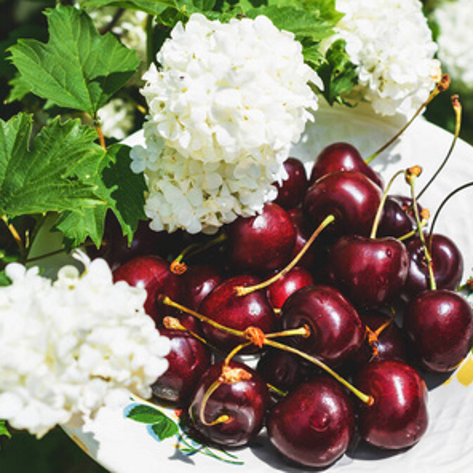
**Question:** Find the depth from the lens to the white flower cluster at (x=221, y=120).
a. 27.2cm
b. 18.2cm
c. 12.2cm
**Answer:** a

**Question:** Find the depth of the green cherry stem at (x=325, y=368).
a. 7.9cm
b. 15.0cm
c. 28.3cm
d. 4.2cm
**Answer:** c

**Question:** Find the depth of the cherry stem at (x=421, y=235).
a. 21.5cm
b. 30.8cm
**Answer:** b

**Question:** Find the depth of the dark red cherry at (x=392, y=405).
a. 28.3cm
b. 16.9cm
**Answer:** a

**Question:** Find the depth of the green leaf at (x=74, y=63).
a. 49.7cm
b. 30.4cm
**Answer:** b

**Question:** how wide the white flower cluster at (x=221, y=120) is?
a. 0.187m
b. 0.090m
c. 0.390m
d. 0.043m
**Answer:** d

